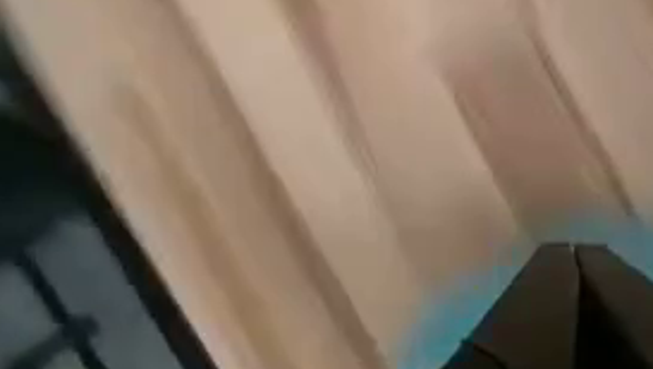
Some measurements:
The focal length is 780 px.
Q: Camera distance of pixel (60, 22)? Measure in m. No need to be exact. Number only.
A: 0.34
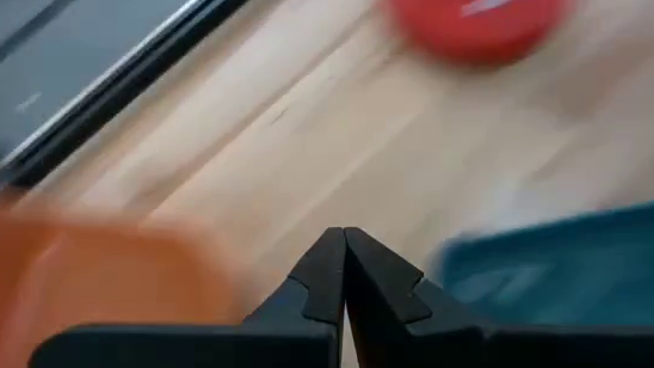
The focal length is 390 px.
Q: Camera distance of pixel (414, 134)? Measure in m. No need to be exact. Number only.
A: 0.28
